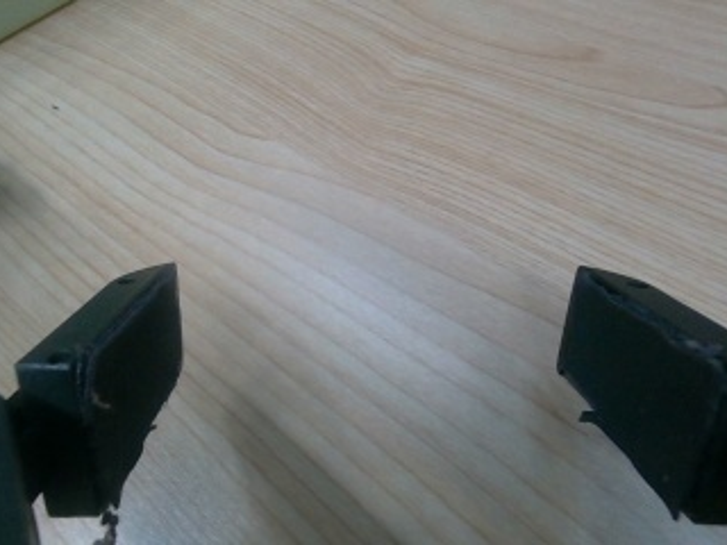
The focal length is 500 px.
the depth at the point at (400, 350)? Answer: Approx. 120 millimeters.
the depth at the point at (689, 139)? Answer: Approx. 152 millimeters.
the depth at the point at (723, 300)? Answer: Approx. 123 millimeters.
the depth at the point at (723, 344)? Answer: Approx. 70 millimeters.
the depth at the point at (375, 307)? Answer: Approx. 126 millimeters.
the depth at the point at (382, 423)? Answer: Approx. 110 millimeters.
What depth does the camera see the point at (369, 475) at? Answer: Approx. 104 millimeters.
